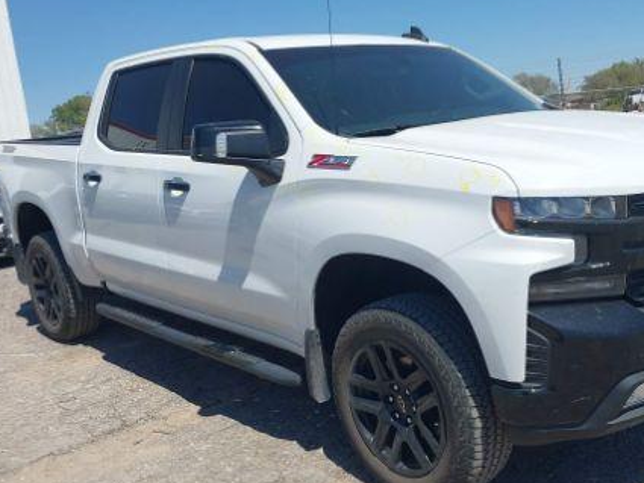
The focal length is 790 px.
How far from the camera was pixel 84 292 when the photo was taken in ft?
19.4

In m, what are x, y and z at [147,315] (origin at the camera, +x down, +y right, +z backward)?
(0.47, -1.10, -5.07)

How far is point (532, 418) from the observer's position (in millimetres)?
2699

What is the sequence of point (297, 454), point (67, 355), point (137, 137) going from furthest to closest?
point (67, 355) → point (137, 137) → point (297, 454)

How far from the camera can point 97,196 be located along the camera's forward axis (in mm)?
5056

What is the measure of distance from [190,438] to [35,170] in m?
2.66

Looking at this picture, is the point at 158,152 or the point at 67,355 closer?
the point at 158,152

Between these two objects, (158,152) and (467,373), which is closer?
(467,373)

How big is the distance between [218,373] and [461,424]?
2.63 m

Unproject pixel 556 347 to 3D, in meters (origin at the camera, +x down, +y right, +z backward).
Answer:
(0.35, 0.79, -2.59)

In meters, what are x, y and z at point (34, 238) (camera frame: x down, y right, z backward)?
(-0.02, -2.15, -6.10)

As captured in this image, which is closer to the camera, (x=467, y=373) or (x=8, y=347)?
(x=467, y=373)

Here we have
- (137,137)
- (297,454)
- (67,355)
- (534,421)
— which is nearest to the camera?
(534,421)

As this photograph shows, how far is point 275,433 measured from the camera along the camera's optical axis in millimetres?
4142

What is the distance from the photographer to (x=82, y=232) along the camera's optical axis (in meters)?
5.37

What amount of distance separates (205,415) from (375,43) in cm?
230

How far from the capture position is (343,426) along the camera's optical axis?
3.53 metres

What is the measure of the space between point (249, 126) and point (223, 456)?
1.64 metres

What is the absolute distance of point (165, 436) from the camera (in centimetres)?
425

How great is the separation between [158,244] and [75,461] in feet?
4.03

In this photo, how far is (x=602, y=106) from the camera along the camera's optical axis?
1949 centimetres

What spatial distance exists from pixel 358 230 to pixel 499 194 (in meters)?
0.67

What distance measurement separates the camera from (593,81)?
53577 millimetres
